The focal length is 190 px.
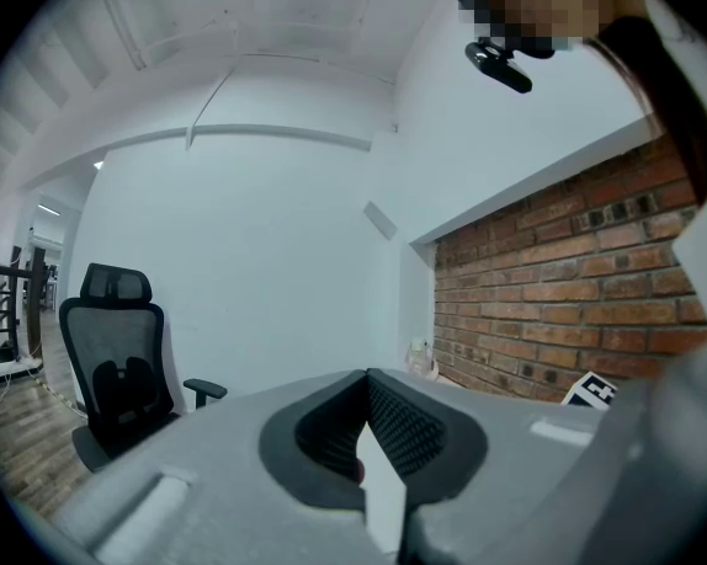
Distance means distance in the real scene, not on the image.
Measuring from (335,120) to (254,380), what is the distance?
1600 millimetres

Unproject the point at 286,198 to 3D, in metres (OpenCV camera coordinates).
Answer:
(-0.369, -0.454, 0.940)

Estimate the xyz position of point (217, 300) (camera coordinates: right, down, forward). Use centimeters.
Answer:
(-68.5, 9.3, 83.0)

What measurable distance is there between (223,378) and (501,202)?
1.39 meters

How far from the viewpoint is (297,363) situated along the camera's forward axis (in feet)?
2.88

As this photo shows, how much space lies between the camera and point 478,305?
62.7 cm

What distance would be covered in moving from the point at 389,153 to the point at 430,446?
4.103 feet

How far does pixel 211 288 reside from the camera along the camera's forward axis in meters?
0.83

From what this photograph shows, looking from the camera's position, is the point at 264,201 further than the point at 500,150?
Yes

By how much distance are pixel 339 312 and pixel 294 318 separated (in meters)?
0.22

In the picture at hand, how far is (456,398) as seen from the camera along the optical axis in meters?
0.07

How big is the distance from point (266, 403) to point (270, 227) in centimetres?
99.5

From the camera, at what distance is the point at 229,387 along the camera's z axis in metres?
0.79

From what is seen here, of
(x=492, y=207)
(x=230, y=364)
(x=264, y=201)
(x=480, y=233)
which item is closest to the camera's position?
(x=492, y=207)

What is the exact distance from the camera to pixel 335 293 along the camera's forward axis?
37.63 inches

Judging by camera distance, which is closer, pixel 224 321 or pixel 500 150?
pixel 500 150

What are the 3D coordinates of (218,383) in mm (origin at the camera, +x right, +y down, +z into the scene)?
(-700, 517, 784)

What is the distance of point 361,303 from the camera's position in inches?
38.50

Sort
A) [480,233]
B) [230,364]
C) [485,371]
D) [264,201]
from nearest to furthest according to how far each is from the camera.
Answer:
[485,371]
[480,233]
[230,364]
[264,201]

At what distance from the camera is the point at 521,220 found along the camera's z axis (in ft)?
1.48

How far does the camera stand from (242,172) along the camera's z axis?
2.934 ft

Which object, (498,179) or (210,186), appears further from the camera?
(210,186)

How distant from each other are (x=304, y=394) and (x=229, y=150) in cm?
138.2
